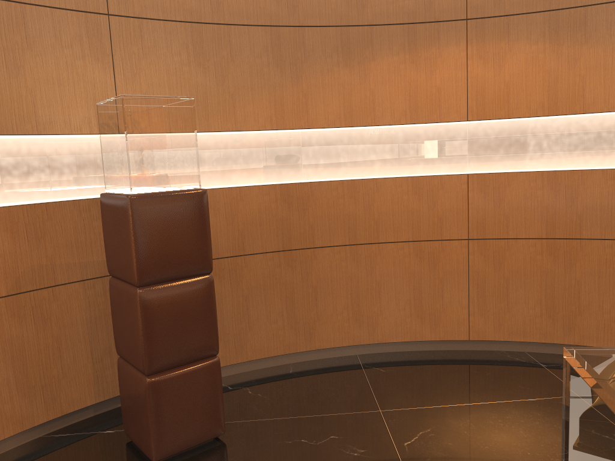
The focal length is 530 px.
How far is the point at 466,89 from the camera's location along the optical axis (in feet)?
13.3

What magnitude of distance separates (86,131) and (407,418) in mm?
2696

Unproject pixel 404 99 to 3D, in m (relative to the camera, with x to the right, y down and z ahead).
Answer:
(0.74, -1.00, 4.09)

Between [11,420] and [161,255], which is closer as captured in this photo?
[161,255]

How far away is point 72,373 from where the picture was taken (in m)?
3.39

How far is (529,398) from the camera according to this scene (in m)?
3.50

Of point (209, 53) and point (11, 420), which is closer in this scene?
point (11, 420)

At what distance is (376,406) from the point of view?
3493 millimetres

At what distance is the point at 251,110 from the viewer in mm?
3901

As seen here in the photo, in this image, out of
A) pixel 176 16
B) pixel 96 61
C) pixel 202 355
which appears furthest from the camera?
pixel 176 16

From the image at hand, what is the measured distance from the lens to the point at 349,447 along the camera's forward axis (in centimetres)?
302

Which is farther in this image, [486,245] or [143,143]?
[486,245]

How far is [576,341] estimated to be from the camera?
4101 millimetres

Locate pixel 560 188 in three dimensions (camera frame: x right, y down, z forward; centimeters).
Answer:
(189, -31, 398)

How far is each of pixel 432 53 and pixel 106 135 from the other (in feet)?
8.12

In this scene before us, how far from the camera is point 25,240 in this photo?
314cm

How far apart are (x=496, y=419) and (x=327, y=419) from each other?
1035mm

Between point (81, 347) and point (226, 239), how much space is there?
1.21m

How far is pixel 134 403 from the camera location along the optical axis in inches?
117

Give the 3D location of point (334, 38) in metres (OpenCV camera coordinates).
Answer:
(0.20, -1.44, 3.99)

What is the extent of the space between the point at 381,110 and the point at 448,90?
0.53 m

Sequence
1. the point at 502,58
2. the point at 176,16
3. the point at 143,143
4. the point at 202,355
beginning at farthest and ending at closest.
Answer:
the point at 502,58 > the point at 176,16 > the point at 202,355 > the point at 143,143

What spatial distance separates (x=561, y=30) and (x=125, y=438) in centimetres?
403
